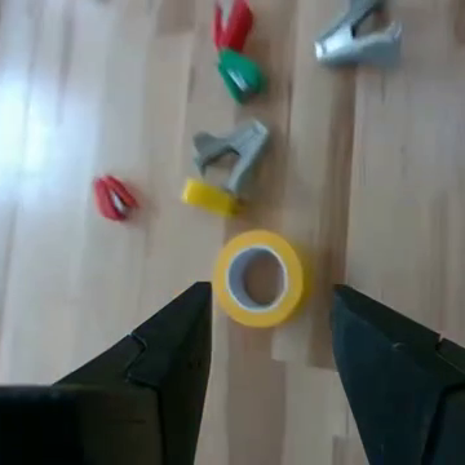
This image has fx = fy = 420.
To push the silver staple remover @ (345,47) off the farther of the photo's left and right edges, which side of it do I poke, left or right?
right
Horizontally speaking, is the silver staple remover between the tape roll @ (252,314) and the left edge of the image?
no
Turn the image a quarter turn counterclockwise. Which of the tape roll or the silver staple remover would then be further right?
the tape roll
If y grows downward from the top of the photo, does the silver staple remover have a smaller y than the tape roll?
yes
